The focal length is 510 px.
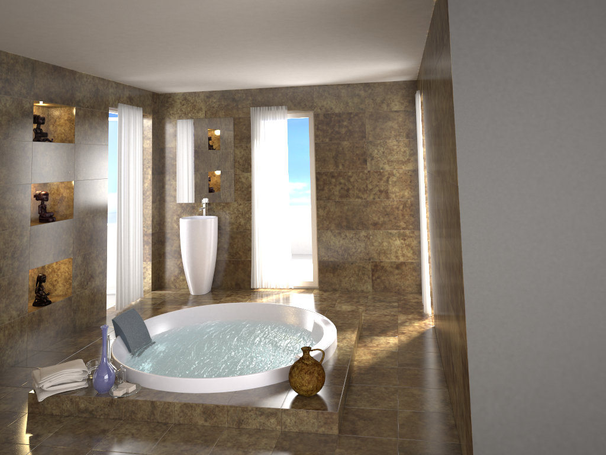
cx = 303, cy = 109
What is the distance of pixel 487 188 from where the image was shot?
2315mm

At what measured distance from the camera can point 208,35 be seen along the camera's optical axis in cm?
379

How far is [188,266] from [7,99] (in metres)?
2.94

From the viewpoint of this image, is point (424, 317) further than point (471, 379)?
Yes

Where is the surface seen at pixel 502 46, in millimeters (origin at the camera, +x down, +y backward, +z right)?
(-292, -2362, 919)

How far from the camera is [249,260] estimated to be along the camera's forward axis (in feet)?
20.8

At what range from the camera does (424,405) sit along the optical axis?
3.24m

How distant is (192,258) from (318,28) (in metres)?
3.63

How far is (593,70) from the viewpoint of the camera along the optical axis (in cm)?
228

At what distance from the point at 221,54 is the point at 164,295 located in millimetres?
3337

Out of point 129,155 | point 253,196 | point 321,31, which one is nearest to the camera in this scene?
point 321,31

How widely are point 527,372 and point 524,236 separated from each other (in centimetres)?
58

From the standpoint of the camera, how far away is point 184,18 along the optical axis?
333 cm

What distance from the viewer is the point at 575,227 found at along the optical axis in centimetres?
223

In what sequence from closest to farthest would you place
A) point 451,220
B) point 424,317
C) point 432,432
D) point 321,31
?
point 451,220 → point 432,432 → point 321,31 → point 424,317

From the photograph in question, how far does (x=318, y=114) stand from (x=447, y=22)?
12.9 feet

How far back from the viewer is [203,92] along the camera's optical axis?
6.67m

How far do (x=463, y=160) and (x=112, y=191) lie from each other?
5245mm

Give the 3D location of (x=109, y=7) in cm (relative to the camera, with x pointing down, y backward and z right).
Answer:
(-61, -306, -116)

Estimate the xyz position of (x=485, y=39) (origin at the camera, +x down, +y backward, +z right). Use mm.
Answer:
(-324, -2377, 849)

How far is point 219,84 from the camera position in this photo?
20.1 ft

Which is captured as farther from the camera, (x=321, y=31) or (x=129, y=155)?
(x=129, y=155)

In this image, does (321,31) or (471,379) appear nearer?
(471,379)
